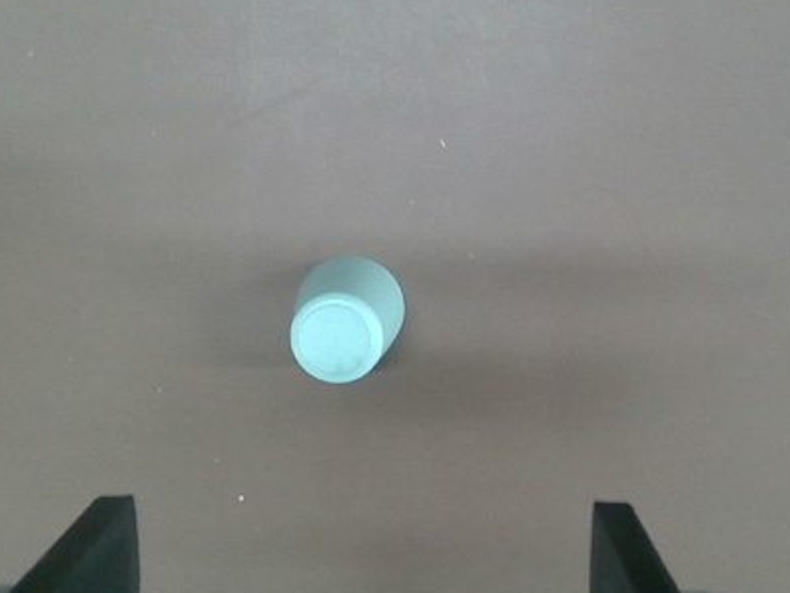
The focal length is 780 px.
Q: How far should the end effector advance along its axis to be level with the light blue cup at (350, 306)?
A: 29.8 cm.
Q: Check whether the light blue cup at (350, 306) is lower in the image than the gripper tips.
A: No.
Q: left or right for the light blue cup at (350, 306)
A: Left.
